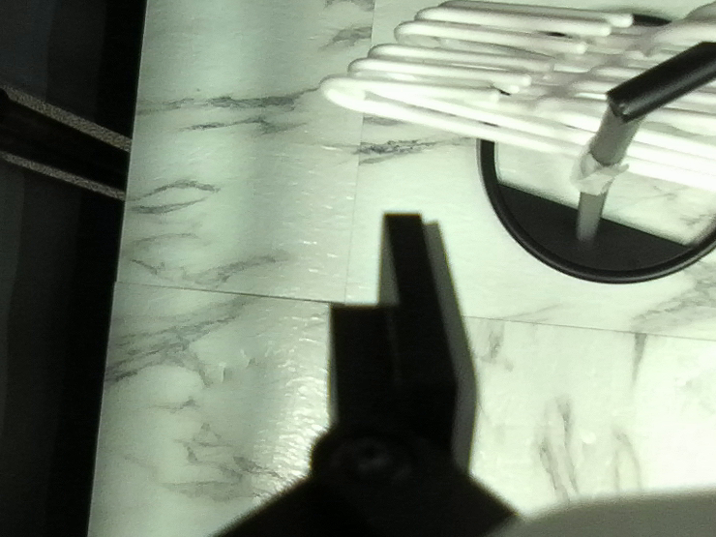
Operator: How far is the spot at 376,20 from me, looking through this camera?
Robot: roughly 67.6 centimeters
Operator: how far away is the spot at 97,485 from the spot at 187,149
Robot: roughly 22.7 centimeters
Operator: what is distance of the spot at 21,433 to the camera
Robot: roughly 79.8 centimeters
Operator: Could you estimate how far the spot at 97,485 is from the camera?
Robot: roughly 68.3 centimeters
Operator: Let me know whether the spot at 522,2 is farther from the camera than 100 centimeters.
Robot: no
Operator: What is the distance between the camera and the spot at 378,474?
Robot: roughly 10.5 centimeters
